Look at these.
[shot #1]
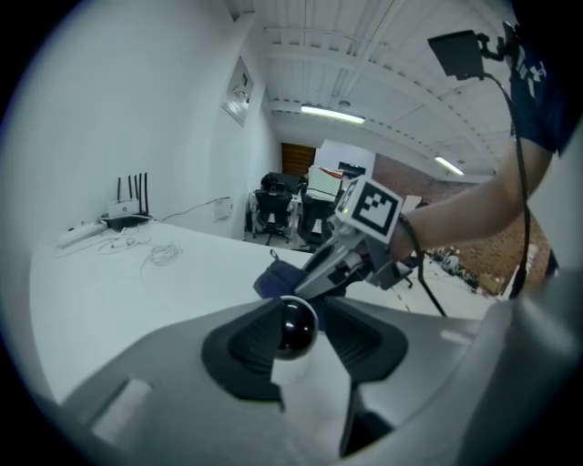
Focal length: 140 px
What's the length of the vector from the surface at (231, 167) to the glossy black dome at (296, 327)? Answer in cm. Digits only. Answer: 154
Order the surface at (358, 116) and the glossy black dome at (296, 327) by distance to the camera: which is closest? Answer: glossy black dome at (296, 327)
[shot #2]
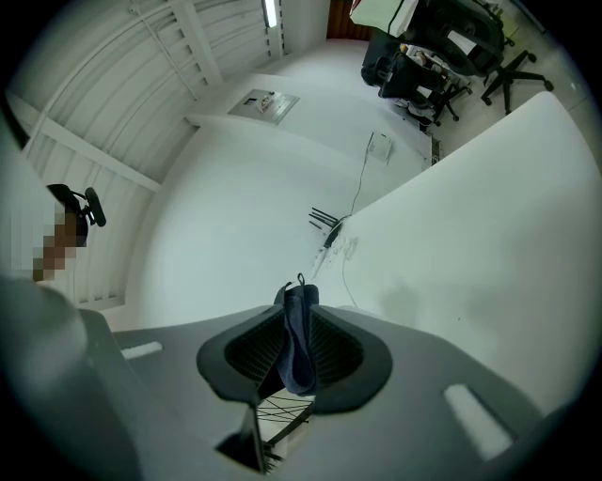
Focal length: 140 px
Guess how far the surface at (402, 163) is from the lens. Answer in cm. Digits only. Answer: 99
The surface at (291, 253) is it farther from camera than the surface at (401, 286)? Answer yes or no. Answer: Yes
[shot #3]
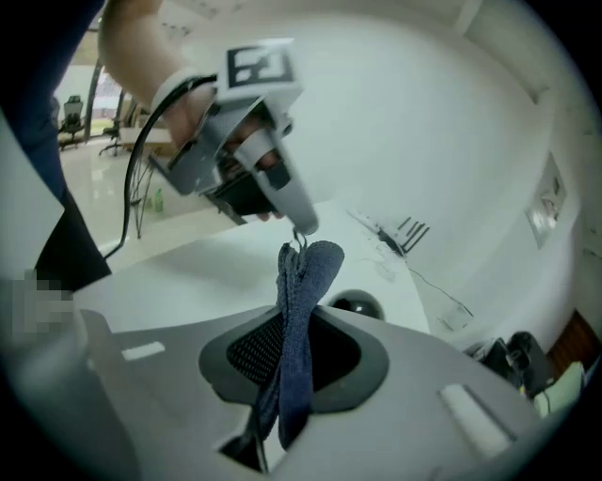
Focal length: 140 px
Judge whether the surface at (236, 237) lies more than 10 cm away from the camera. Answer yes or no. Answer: Yes
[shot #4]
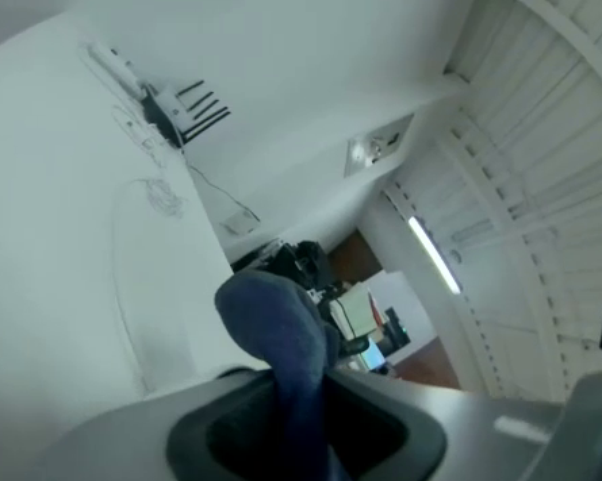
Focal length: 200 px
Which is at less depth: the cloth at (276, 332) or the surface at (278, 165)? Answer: cloth at (276, 332)
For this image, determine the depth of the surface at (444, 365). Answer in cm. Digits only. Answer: 343
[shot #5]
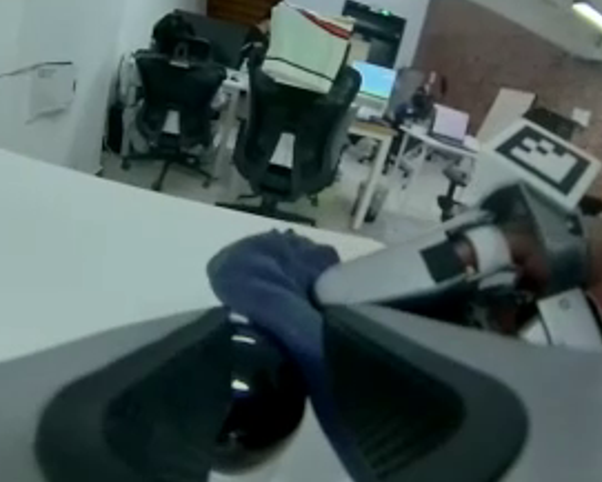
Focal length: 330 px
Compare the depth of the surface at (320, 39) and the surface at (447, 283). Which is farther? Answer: surface at (320, 39)
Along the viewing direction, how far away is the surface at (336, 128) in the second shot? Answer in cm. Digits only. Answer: 103
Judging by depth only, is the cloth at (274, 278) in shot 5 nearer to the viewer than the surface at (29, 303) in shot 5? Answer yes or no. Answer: Yes
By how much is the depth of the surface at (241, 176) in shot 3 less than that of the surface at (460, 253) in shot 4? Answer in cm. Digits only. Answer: 237
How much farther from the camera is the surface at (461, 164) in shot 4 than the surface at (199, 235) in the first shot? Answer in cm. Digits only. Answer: 123
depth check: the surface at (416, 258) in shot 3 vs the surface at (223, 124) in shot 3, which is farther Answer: surface at (416, 258) in shot 3
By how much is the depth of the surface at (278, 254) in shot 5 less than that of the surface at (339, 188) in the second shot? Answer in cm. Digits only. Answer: 98
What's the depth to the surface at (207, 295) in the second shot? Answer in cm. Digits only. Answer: 107
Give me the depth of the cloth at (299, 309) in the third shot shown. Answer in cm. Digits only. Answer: 9
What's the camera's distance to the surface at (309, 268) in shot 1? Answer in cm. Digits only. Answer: 23
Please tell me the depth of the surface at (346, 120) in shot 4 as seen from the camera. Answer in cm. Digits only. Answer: 123
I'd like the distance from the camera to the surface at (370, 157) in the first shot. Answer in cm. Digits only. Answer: 383
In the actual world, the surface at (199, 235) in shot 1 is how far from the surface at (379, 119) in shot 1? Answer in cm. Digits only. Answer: 379
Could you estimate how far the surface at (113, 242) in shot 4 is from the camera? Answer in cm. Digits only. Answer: 19
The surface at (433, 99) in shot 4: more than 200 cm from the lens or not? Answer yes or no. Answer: No
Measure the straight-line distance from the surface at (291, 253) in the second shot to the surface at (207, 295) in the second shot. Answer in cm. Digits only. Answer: 84
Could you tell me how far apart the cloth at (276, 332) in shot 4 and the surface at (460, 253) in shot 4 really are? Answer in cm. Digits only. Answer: 335
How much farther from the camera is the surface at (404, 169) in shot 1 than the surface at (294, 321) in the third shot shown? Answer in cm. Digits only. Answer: 371
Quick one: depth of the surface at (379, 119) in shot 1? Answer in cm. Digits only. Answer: 227
